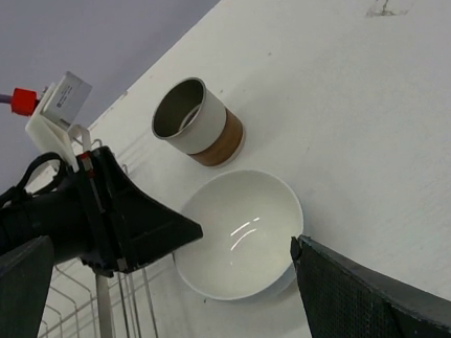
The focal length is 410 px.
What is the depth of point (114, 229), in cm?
30.8
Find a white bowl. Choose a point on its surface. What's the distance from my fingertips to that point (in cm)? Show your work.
Where the fingertips would meet: pixel (169, 239), depth ≈ 14.9 cm
White bowl: pixel (247, 211), depth ≈ 38.3 cm
Forward = object depth - fingertip depth = 38.3 - 14.9 = 23.4 cm
Right of the fingertips ≈ 7.0 cm
Down from the fingertips ≈ 0.3 cm
Distance = √(forward² + right² + down²) = √(23.4² + 7.0² + 0.3²) = 24.4 cm
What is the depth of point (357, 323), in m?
0.098
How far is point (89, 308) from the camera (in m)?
0.534
